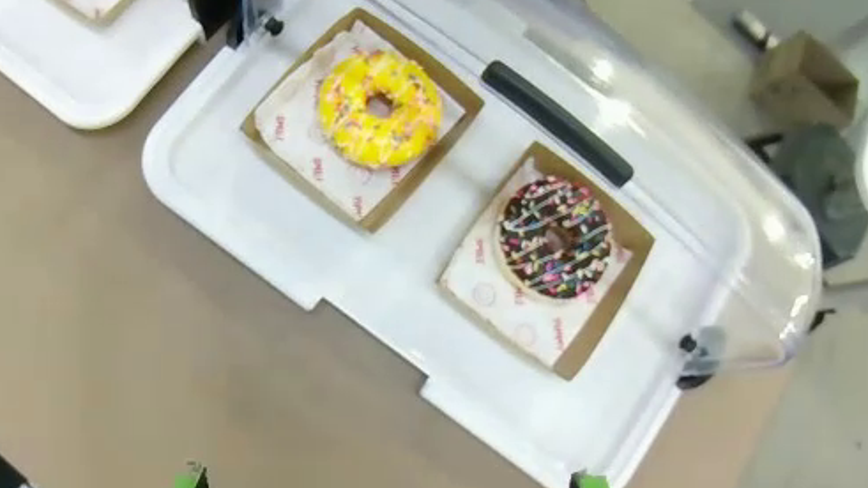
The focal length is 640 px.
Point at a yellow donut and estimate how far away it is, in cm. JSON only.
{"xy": [372, 140], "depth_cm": 46.1}
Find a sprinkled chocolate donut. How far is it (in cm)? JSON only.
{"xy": [554, 228], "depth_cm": 47.4}
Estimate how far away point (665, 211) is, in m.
0.321
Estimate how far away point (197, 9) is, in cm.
43.6
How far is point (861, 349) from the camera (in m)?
1.454
